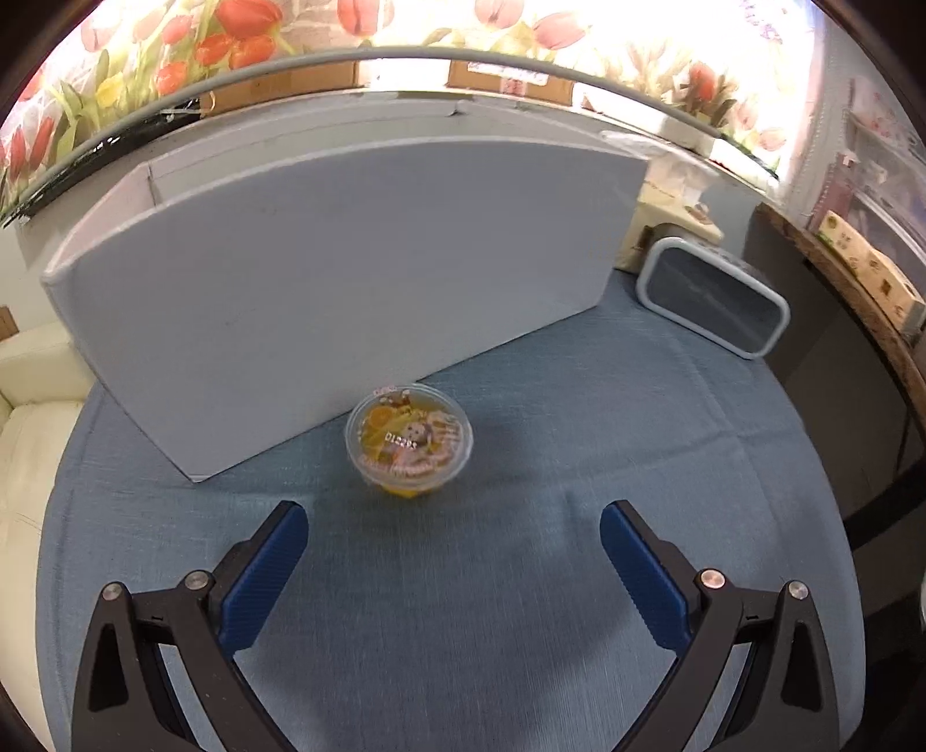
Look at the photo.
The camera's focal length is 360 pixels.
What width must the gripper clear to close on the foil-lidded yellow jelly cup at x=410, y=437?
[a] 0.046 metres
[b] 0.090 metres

[a]

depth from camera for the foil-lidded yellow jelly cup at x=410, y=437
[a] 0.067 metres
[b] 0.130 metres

[b]

